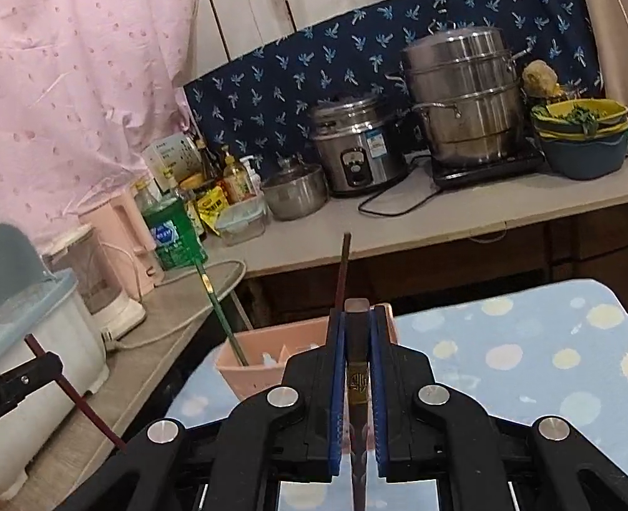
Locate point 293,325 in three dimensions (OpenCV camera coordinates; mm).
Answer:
(-22, 75, 410)

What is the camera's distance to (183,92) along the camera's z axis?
1326 millimetres

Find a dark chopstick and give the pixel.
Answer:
[358, 368]

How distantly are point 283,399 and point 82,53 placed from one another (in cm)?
123.6

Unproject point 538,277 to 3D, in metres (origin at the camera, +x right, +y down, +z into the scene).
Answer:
(0.545, 0.061, 0.834)

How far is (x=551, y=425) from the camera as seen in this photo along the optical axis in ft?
0.184

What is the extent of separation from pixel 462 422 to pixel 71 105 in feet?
3.717

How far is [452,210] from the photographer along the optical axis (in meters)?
0.793

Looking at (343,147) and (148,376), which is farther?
(343,147)

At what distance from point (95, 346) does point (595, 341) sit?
725 millimetres

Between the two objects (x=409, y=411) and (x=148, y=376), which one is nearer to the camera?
(x=409, y=411)

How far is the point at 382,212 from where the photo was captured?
914 mm

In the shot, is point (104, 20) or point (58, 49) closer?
point (58, 49)

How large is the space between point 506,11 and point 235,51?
980 mm

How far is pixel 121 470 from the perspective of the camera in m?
0.053

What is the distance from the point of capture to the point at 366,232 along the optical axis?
0.845 m

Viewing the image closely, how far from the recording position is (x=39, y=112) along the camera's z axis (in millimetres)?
737

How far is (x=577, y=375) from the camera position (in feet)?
1.141
